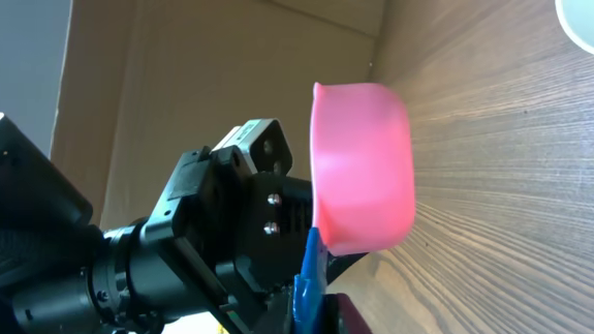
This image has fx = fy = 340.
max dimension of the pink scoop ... 61mm.
